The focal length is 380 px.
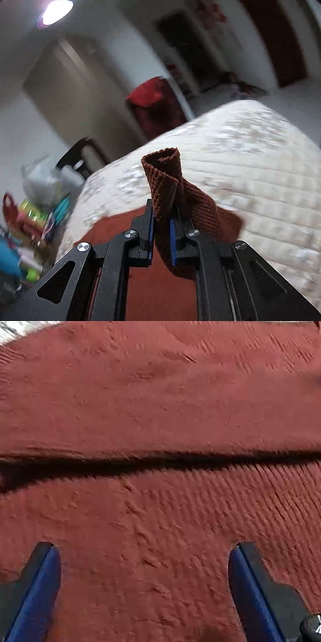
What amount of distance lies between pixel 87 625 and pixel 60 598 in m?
0.01

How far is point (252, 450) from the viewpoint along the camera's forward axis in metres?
0.19

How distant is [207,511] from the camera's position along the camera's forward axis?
169 millimetres

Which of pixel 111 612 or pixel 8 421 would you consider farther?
pixel 8 421

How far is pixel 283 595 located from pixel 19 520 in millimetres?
111

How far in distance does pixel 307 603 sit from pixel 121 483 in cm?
9.9

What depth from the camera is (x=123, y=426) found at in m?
0.18

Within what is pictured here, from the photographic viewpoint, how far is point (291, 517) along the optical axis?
0.561 feet

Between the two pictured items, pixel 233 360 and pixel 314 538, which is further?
pixel 233 360

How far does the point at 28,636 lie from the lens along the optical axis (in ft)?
0.27

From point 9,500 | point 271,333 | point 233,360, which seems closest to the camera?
point 9,500

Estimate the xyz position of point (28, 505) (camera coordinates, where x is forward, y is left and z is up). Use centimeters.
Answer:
(15.7, 5.7, -1.1)

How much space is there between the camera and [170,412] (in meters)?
0.20

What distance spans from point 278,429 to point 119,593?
12.8 cm

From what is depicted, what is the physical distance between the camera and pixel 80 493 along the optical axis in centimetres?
16.5

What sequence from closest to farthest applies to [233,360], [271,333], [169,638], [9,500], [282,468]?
[169,638] → [9,500] → [282,468] → [233,360] → [271,333]

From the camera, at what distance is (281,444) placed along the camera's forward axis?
196 millimetres

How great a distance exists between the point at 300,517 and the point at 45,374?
15.9 centimetres

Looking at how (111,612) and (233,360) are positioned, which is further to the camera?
(233,360)

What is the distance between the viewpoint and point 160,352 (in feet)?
0.81

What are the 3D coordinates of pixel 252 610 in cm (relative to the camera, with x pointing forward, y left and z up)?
(9.4, -2.4, -3.4)

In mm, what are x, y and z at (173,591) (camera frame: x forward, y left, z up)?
(141, -5, -43)

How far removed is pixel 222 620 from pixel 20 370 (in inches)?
6.69
